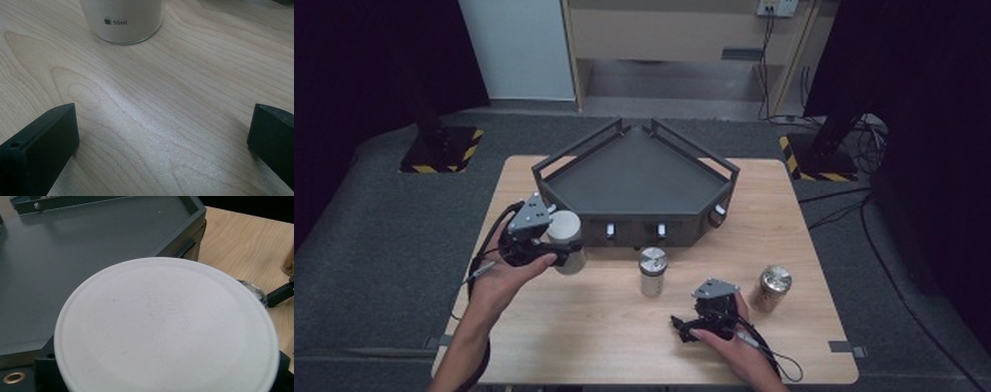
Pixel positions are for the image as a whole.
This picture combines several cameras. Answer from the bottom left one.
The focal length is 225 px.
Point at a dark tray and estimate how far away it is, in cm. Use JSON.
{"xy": [36, 289], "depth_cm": 24.9}
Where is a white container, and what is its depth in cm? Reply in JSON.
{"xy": [165, 351], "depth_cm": 6.9}
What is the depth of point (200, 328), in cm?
7.3
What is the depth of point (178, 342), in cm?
7.0
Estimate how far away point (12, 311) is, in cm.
23.1
